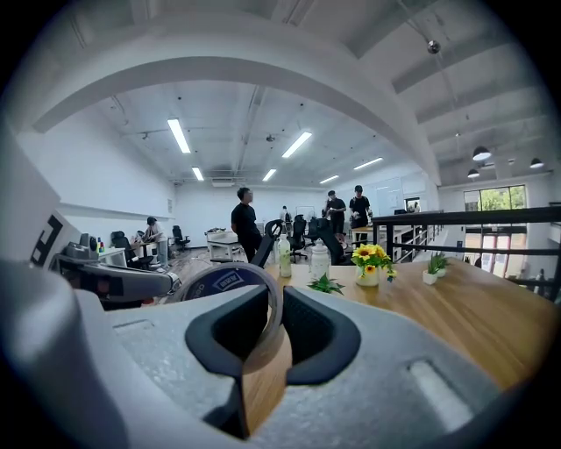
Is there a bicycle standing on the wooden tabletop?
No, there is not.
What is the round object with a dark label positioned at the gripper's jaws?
It appears to be a roll of tape.
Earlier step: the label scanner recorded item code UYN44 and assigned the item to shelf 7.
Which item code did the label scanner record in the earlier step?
The label scanner recorded item code UYN44.
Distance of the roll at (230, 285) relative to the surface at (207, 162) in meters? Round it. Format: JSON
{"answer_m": 5.4}
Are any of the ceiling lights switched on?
Yes, several of the ceiling lights are switched on.
